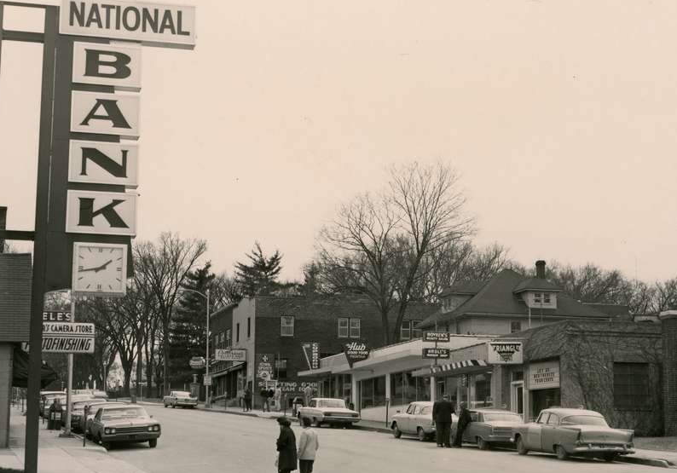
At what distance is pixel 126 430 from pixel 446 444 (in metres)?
9.94

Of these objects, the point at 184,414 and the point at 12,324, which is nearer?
the point at 12,324

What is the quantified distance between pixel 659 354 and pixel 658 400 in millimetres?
1653

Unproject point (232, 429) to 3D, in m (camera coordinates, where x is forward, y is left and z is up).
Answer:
(38.84, 4.06, -7.41)

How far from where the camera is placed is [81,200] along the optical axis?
15.7 metres

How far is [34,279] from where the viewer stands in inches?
599

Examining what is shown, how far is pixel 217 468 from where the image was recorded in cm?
2399

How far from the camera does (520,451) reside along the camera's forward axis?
28.7m

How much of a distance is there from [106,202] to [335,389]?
50.8m

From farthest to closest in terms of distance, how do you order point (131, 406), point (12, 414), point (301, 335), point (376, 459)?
1. point (301, 335)
2. point (12, 414)
3. point (131, 406)
4. point (376, 459)

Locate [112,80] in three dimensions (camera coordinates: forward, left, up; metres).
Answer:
(15.81, 3.50, 2.42)

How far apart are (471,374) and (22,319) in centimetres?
2236

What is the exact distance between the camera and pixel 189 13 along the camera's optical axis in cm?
1599

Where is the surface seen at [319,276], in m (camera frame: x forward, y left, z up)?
(67.41, 1.27, -2.67)

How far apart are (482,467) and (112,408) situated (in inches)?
524

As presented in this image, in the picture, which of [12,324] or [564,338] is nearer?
[12,324]

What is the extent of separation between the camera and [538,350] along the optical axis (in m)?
38.9

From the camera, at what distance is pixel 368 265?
63257 millimetres

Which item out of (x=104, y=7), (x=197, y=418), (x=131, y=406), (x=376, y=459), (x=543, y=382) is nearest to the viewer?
(x=104, y=7)

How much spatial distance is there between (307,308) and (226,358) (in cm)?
821

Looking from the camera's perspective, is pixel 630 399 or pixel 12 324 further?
pixel 630 399

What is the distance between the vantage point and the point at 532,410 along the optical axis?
39.4 m

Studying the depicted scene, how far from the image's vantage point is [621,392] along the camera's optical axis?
3656 cm
